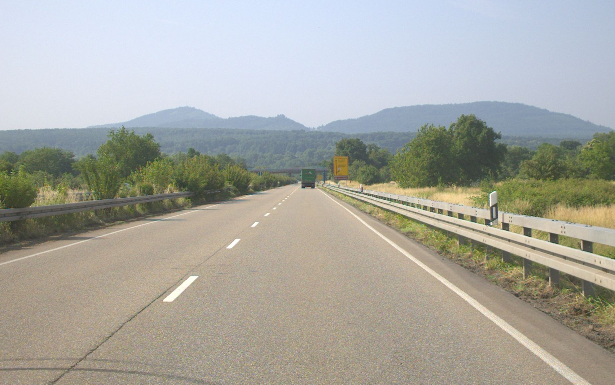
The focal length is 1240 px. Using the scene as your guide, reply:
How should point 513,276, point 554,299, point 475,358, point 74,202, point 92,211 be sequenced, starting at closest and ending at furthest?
point 475,358, point 554,299, point 513,276, point 74,202, point 92,211

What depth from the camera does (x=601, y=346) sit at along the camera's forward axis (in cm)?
1139

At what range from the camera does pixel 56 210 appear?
1340 inches

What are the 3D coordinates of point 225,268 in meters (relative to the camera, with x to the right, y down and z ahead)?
(-1.37, 1.25, 20.65)

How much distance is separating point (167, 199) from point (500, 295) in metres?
45.0

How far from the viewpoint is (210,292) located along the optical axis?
53.8 ft

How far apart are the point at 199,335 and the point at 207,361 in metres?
1.66

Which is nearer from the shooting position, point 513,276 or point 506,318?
point 506,318

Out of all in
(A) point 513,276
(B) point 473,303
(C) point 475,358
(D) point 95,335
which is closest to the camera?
(C) point 475,358

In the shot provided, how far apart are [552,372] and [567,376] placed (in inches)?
10.2

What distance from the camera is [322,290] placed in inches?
661

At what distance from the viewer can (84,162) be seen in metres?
45.3

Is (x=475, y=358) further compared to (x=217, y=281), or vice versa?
(x=217, y=281)

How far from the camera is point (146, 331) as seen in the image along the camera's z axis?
1221 centimetres

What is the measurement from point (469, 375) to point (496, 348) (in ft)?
4.95

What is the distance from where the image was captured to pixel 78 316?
13620 mm

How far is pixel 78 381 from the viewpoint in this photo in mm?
9202

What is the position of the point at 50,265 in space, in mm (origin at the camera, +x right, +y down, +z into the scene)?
(-4391, 1248, 21150)

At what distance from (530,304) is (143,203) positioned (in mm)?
37830

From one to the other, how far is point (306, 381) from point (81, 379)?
1.71 meters

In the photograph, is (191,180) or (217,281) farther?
(191,180)

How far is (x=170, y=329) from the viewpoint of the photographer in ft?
40.3

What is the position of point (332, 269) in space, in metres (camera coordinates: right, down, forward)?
(0.41, 1.28, 20.58)
